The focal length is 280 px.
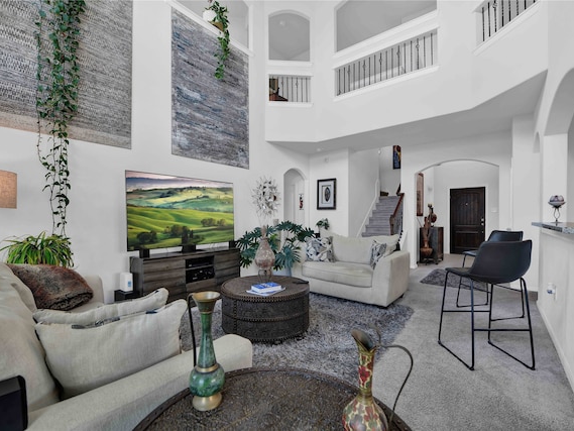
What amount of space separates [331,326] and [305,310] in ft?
1.42

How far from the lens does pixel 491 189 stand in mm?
8107

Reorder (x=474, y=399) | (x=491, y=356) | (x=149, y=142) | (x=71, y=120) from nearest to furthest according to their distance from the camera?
(x=474, y=399)
(x=491, y=356)
(x=71, y=120)
(x=149, y=142)

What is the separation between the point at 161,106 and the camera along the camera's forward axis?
386 centimetres

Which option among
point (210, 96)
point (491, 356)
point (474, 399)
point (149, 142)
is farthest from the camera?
point (210, 96)

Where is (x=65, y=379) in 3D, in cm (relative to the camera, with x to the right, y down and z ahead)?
(-66, 49, 80)

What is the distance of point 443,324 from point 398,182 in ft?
23.3

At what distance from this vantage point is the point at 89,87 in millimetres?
3115

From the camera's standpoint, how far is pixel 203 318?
0.85 metres

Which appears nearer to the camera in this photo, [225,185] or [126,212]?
[126,212]

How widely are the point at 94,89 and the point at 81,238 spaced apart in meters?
1.74

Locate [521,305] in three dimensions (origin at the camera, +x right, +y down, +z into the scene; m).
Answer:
(2.90, 1.12, 3.64)

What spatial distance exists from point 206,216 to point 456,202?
7766 mm

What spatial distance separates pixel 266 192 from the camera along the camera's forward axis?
5548 mm

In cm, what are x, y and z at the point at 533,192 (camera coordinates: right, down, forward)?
(370, -35, 441)

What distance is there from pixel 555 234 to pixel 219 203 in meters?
3.97

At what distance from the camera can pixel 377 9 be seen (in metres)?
6.62

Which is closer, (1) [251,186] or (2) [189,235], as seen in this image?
(2) [189,235]

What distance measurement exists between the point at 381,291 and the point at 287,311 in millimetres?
1394

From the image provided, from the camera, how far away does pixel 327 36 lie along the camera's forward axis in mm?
5705

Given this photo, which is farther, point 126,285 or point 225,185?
point 225,185

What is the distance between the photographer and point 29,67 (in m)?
2.66

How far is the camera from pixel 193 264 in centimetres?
377
